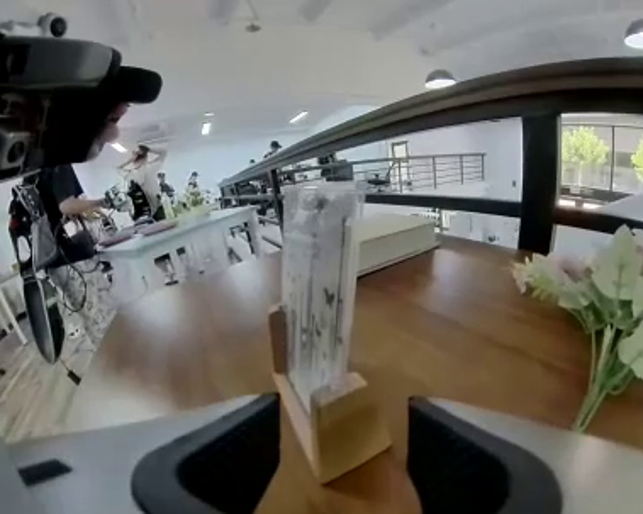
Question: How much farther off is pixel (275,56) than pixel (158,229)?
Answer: That's about 208 centimetres.

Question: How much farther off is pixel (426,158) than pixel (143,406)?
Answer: That's about 521 centimetres.

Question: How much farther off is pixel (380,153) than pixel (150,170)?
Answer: That's about 295 centimetres.

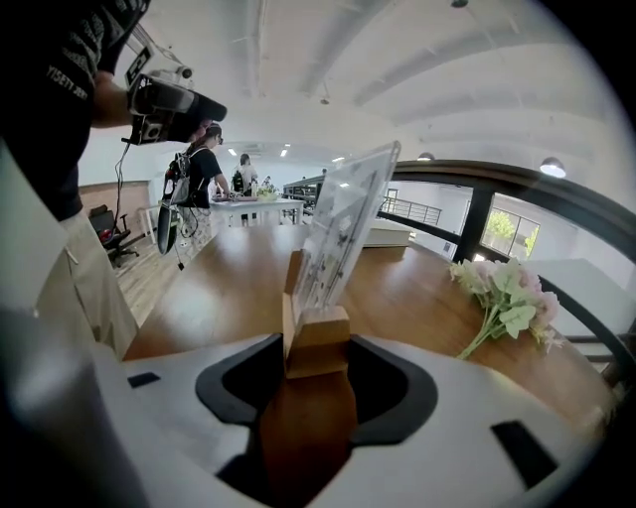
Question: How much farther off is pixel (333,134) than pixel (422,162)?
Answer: That's about 283 centimetres.

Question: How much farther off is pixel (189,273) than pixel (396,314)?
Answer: That's about 4 centimetres.

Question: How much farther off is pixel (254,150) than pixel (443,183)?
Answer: That's about 357 centimetres.

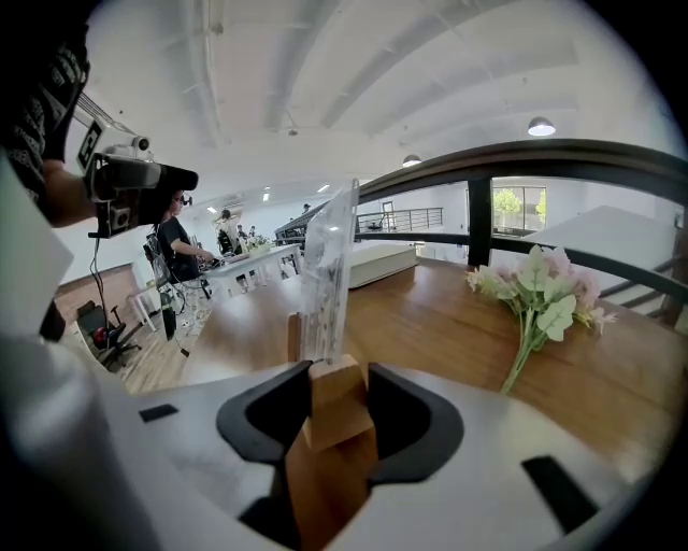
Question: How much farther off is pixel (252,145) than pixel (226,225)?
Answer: That's about 55 centimetres.

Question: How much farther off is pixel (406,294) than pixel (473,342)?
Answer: That's about 13 centimetres.

